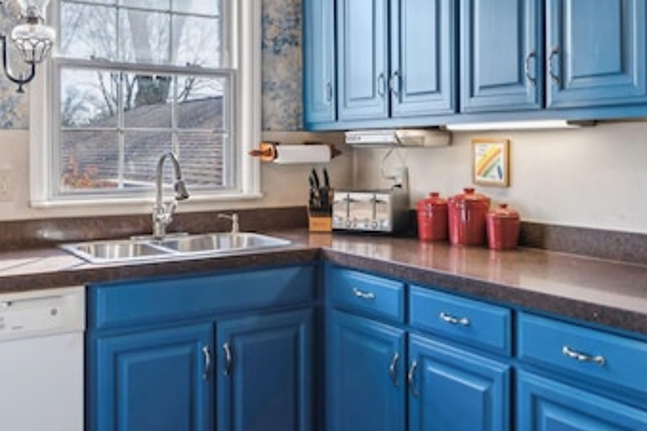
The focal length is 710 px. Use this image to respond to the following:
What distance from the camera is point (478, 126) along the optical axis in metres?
2.64

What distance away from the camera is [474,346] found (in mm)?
2111

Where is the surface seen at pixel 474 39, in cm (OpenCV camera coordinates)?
(52, -61, 246)

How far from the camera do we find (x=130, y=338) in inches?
90.8

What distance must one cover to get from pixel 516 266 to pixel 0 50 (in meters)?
1.96

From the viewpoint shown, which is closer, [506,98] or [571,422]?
[571,422]

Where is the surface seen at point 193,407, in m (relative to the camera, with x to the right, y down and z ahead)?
(-0.44, 0.64, 2.46)

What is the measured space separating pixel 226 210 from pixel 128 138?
53 cm

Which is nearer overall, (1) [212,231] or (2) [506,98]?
(2) [506,98]

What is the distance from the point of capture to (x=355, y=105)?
119 inches

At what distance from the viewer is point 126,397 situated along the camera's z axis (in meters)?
2.32

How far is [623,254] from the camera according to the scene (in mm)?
2395

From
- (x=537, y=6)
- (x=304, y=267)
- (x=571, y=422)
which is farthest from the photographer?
(x=304, y=267)

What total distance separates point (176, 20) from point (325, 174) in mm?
970

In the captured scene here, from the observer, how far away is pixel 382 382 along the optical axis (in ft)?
8.07

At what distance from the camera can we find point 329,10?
10.3 feet

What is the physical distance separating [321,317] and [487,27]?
1207 millimetres

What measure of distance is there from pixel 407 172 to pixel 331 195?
1.27 ft

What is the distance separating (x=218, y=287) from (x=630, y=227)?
1.37m

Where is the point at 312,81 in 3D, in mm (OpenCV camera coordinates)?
(-55, -625, 3266)

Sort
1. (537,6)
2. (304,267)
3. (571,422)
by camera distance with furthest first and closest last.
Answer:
1. (304,267)
2. (537,6)
3. (571,422)

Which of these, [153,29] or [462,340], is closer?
[462,340]

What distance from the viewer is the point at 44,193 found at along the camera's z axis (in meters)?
2.68
